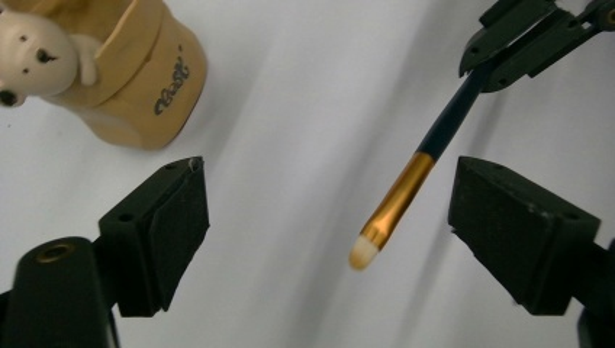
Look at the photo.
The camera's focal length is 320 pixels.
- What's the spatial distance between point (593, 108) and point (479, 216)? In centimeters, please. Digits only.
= 16.0
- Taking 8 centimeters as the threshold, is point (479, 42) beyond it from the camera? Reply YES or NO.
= YES
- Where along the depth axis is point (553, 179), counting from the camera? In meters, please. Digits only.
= 0.176
